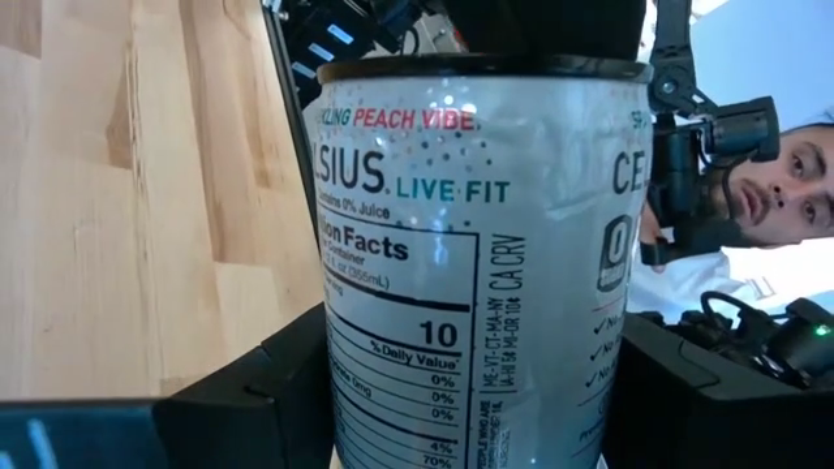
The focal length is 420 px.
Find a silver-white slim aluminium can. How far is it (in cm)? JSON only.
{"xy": [476, 261], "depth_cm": 5.7}
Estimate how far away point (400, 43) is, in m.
0.717
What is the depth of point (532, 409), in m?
0.064
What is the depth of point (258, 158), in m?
0.349
